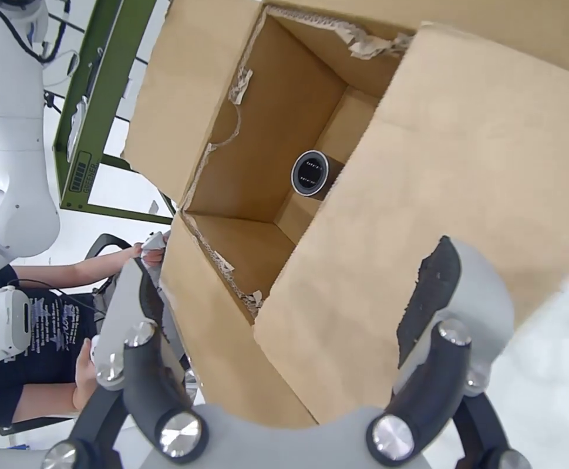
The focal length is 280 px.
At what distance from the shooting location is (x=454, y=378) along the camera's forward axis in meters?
0.064

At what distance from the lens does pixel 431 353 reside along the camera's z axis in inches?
2.76

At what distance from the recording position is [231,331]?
9.88 inches

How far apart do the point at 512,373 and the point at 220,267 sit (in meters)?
0.295

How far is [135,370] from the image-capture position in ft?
0.236

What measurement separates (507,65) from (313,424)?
237mm

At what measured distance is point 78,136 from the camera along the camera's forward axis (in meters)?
0.621

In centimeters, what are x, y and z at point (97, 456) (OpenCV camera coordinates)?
(-4.5, 5.3, 6.2)

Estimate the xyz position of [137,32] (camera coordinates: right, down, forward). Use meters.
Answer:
(-0.297, -0.404, 0.555)

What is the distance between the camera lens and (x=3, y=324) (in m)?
0.594

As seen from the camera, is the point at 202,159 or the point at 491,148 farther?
the point at 202,159

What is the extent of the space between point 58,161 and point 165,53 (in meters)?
0.674

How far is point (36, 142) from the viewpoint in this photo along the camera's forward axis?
0.414 metres

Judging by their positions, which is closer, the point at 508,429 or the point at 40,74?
the point at 508,429

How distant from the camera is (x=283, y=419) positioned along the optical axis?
203mm

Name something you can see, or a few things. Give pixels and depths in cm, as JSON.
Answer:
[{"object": "cylinder", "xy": [310, 174], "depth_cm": 32.4}]

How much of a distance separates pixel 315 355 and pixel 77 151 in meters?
0.692

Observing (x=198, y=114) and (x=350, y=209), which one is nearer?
(x=350, y=209)
